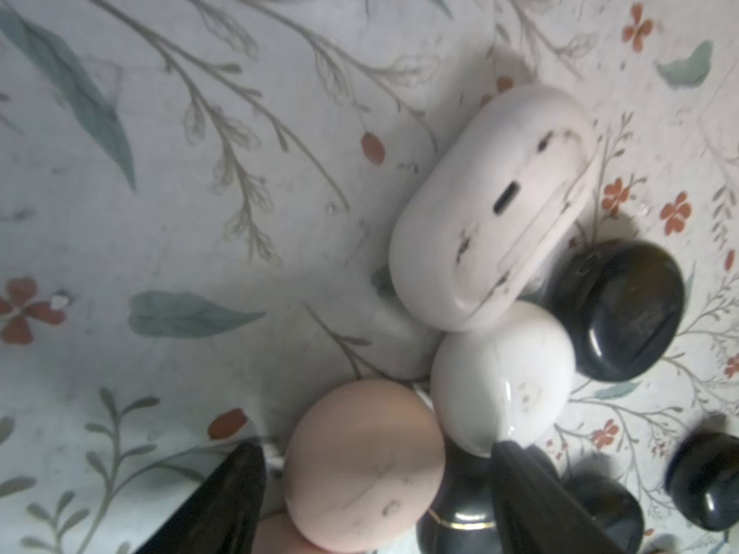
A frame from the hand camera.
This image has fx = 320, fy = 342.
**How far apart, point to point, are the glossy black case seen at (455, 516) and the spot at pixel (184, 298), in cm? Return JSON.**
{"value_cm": 10.3}

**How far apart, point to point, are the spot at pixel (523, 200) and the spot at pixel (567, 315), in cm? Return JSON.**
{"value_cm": 5.3}

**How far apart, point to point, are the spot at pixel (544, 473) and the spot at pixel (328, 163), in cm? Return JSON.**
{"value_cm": 9.1}

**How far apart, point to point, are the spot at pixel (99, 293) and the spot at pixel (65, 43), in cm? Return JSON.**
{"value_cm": 4.9}

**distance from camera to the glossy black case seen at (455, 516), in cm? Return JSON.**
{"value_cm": 10.3}

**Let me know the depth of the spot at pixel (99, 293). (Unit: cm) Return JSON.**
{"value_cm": 7.7}

